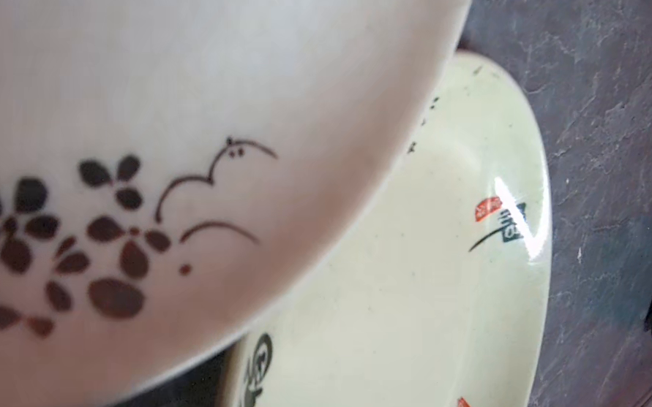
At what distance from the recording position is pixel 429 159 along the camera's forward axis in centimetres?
14.9

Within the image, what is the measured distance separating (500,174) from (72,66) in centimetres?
13.9

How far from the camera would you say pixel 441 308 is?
0.177m

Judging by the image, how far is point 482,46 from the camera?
0.164 metres

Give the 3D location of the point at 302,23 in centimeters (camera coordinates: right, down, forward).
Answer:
(-0.5, -3.0, 8.8)

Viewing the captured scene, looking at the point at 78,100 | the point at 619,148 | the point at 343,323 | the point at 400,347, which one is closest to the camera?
the point at 78,100

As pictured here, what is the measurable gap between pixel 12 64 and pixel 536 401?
0.331m

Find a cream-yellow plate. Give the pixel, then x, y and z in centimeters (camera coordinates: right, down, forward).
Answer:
(379, 356), at (1.4, 4.2, 15.5)

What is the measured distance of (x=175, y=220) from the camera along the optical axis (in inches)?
3.02

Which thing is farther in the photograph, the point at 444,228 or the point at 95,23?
the point at 444,228

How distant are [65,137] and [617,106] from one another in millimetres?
276

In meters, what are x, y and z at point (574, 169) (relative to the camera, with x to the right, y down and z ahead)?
(0.110, -0.015, 0.258)

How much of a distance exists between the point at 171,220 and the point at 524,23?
0.149 meters

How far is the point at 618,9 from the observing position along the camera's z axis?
0.241 metres

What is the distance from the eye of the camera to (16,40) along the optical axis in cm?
6.0

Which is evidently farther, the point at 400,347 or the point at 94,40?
the point at 400,347

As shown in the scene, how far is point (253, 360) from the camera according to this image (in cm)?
10.3

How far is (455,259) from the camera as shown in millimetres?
177
